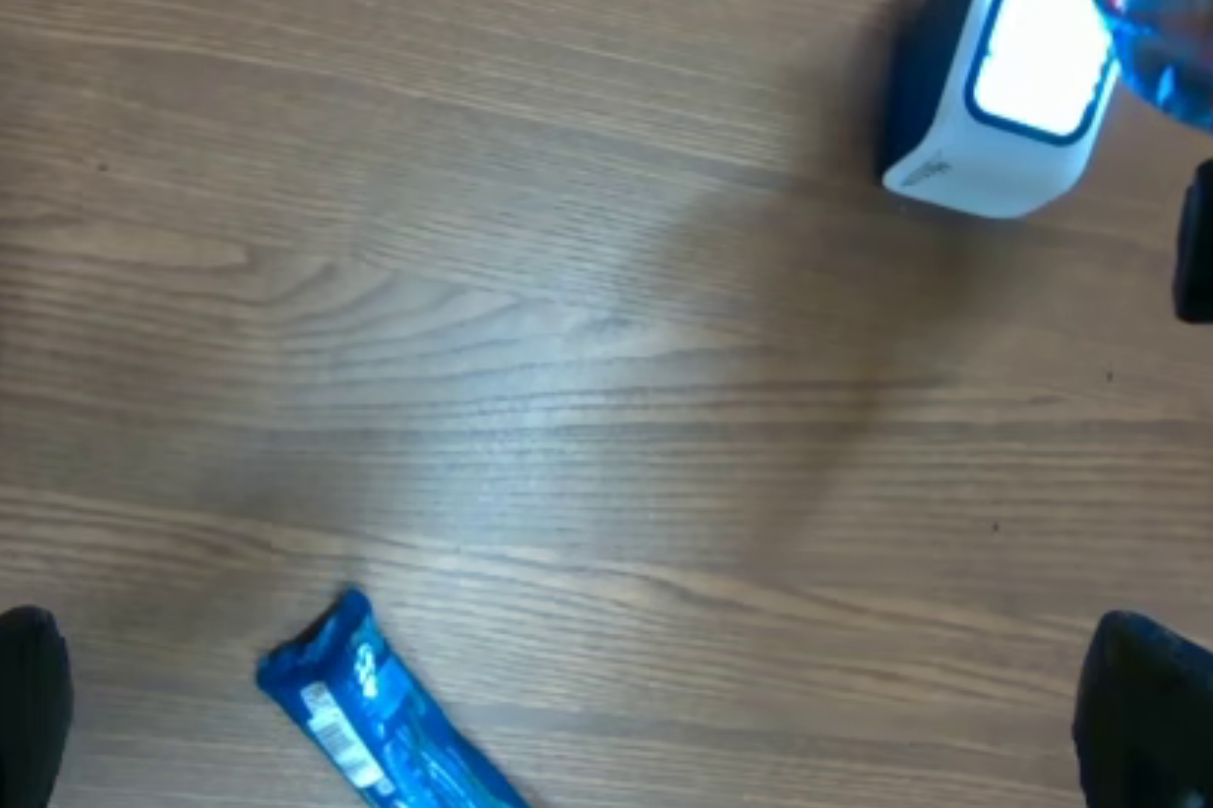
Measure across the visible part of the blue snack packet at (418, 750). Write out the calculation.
Real size ~ 4.6 cm
Edge pixels: (364, 794), (450, 726)
Size in pixels = sqrt((450 - 364)**2 + (794 - 726)**2) = 110 px
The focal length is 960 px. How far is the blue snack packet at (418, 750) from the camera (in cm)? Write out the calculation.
Distance from the camera = focal length * real size / size in pixels = 960 * 4.6 / 110 = 40.1 cm
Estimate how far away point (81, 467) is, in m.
0.42
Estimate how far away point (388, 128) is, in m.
0.47
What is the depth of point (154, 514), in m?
0.42
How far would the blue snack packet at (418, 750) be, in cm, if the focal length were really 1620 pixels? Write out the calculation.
Distance from the camera = focal length * real size / size in pixels = 1620 * 4.6 / 110 = 67.7 cm
